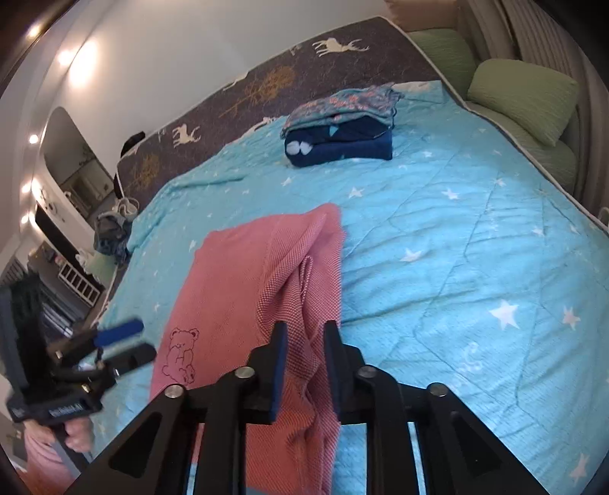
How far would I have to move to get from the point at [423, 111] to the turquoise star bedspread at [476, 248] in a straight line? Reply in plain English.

A straight line from the point at [423, 111] to the turquoise star bedspread at [476, 248] would be 638 mm long.

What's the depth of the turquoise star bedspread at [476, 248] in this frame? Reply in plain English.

In this image, the depth of the turquoise star bedspread at [476, 248] is roughly 190 mm.

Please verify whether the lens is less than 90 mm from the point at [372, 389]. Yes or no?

yes

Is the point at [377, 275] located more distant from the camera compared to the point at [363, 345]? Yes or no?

yes

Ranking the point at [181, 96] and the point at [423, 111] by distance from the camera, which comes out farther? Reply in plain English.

Of the point at [181, 96] and the point at [423, 111], the one with the larger depth is the point at [181, 96].

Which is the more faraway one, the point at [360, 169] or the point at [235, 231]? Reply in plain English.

From the camera's viewpoint, the farther of the point at [360, 169] and the point at [235, 231] is the point at [360, 169].

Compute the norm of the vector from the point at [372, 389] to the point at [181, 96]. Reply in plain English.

The point at [181, 96] lies at a distance from the point at [372, 389] of about 1692 mm.

